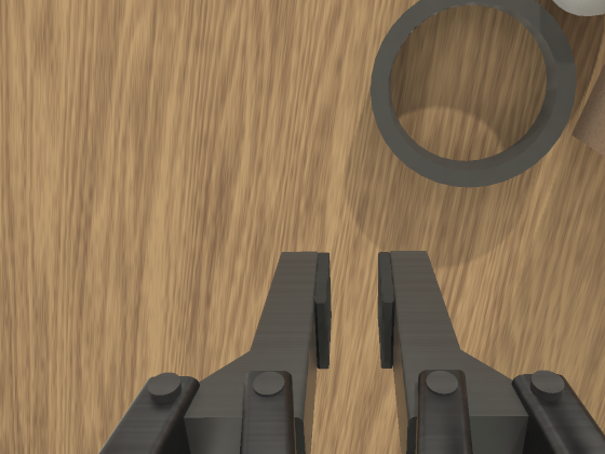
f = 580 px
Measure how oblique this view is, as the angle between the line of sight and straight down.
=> 22°
